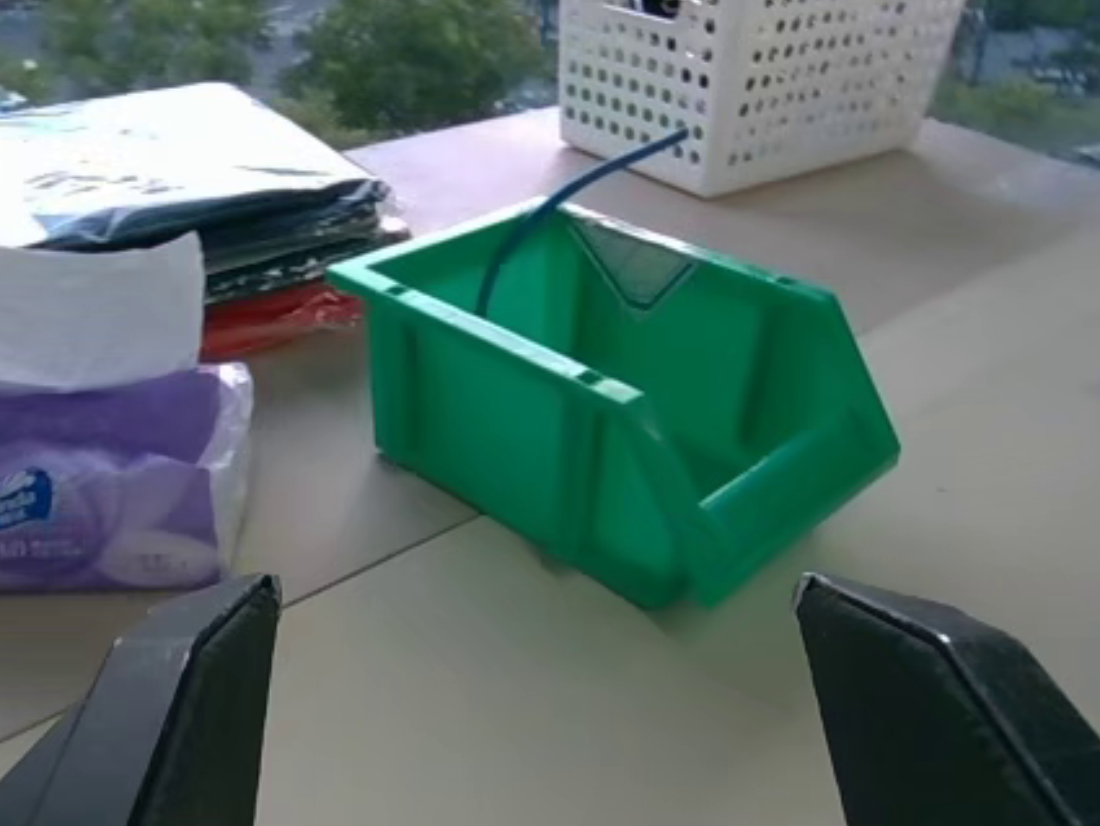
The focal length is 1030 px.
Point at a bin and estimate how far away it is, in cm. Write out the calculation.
Position in the image: (537, 410)
Opposite edges: (368, 326), (857, 489)
Size in pixels = sqrt((857 - 368)^2 + (489 - 326)^2) = 515 px
Real size ≈ 16.9 cm
Depth = focal length * real size / size in pixels = 1030 * 16.9 / 515 = 33.8 cm
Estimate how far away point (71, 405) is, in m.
0.31
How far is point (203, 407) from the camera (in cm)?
32.1
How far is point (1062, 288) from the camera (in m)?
0.52
